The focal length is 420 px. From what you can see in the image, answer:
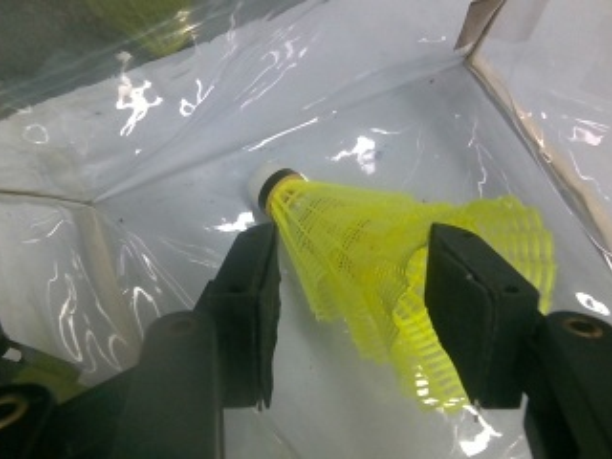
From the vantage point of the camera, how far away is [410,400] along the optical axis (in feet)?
0.632

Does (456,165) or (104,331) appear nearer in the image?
(104,331)

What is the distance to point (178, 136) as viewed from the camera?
237mm

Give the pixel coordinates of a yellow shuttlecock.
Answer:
(343, 238)

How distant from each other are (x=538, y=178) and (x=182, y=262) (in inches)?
7.78

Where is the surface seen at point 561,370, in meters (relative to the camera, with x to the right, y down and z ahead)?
(0.038, 0.021, 0.060)

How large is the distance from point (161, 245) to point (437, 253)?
0.161m

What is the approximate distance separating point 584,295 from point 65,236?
269 mm

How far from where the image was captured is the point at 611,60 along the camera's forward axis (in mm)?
251

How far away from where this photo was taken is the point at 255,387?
0.077 meters

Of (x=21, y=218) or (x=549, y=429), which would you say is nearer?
(x=549, y=429)

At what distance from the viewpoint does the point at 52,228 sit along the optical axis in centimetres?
21.9

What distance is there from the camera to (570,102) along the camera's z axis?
0.792 feet

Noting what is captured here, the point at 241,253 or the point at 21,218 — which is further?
the point at 21,218

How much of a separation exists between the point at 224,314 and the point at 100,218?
176mm

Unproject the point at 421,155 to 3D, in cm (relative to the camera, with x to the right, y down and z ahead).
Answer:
(6.5, -4.1, 23.1)

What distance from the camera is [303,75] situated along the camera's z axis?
24.8 cm

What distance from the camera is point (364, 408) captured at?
0.630ft
